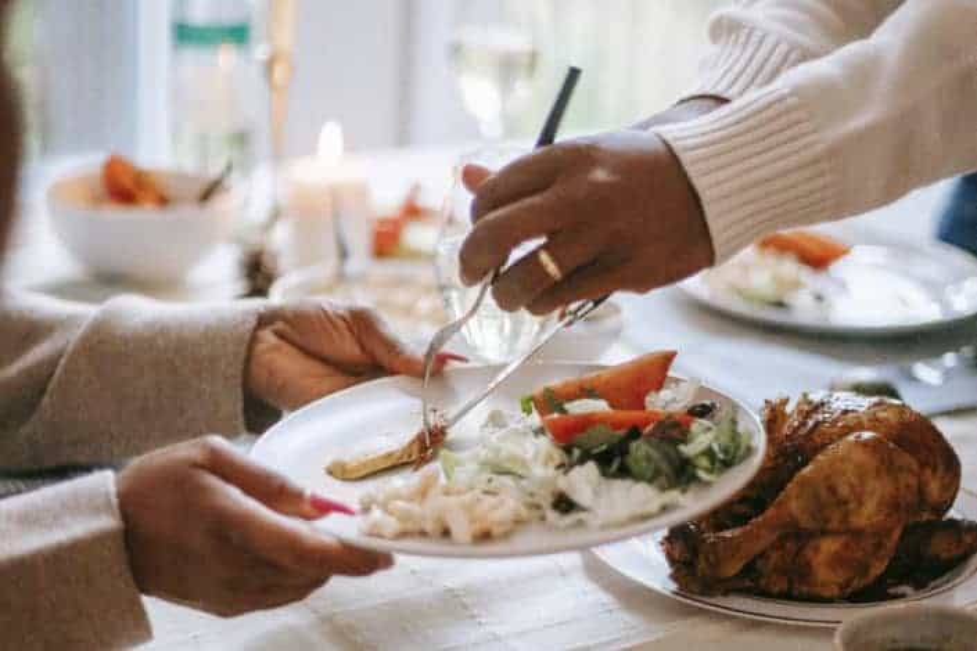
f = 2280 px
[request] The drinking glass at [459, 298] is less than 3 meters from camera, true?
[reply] yes
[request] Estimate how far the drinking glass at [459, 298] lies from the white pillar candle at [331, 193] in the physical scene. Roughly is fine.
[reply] 0.3 meters
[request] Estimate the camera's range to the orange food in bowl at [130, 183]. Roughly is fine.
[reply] 1.8 meters
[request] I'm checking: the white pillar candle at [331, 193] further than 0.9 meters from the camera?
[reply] yes
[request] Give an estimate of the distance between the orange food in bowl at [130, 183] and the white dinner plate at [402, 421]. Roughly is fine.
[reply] 0.5 meters
